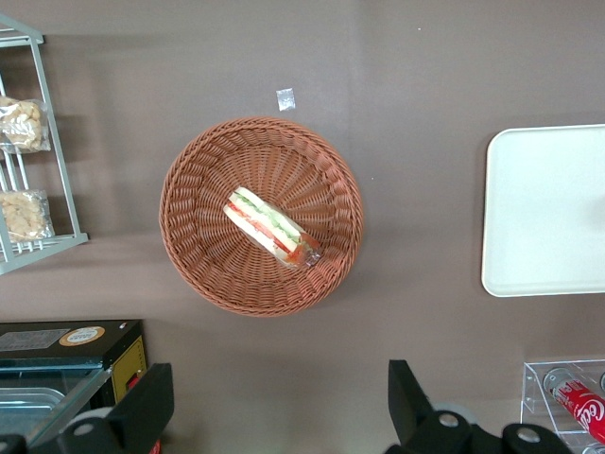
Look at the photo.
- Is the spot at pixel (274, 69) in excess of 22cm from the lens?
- yes
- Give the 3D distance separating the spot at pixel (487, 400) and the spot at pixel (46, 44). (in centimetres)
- around 91.3cm
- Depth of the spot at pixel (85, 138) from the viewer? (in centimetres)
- around 56.9cm
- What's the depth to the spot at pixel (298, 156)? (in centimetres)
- around 55.4cm
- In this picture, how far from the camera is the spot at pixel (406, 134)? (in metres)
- around 0.554m
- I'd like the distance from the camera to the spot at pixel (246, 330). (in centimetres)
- around 62.7cm
